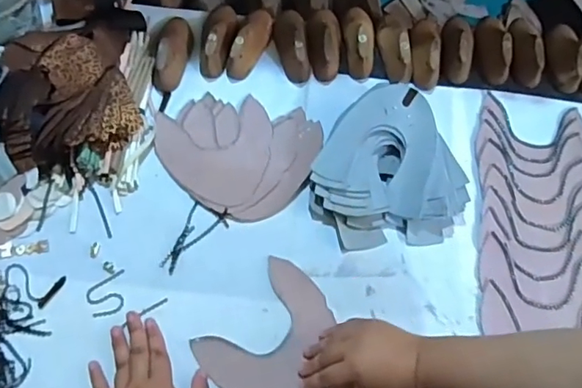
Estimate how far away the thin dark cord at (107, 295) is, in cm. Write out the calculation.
Edges: (112, 273), (112, 315)
True size ≈ 5.1 cm
Size in pixels = 315 − 273 = 42 px
Focal length ≈ 520 px
Depth = focal length × true size / size in pixels = 520 × 5.1 / 42 = 63.1 cm
